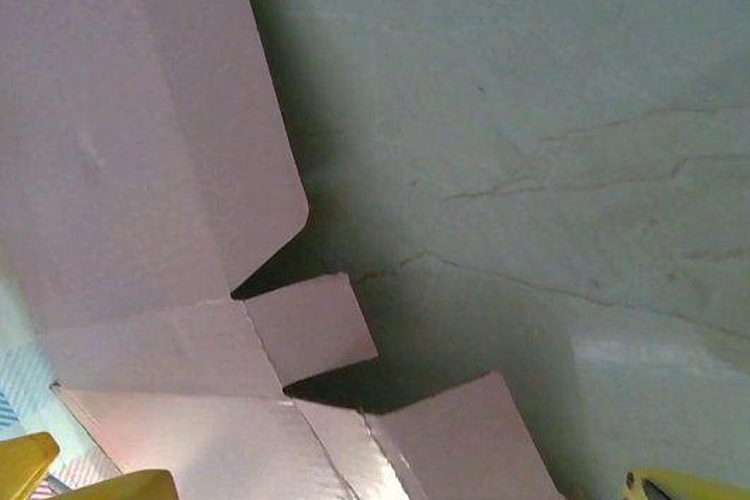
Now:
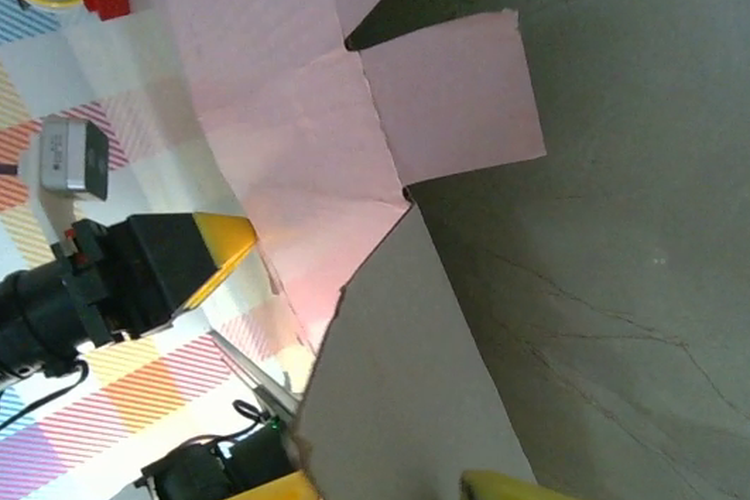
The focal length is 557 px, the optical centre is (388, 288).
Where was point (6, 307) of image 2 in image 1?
out of view
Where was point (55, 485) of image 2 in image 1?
out of view
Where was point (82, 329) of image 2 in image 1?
out of view
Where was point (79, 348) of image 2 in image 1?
out of view
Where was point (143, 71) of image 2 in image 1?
out of view
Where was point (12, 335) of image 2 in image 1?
out of view
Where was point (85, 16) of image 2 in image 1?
out of view
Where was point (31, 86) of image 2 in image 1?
out of view
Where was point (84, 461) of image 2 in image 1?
out of view
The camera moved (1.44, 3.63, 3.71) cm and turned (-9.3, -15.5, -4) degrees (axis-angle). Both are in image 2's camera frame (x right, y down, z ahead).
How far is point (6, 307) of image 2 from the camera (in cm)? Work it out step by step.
In image 1: out of view, so can't triangulate
Estimated depth ≈ 29.7 cm
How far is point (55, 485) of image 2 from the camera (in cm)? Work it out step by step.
In image 1: out of view, so can't triangulate
Estimated depth ≈ 75.0 cm
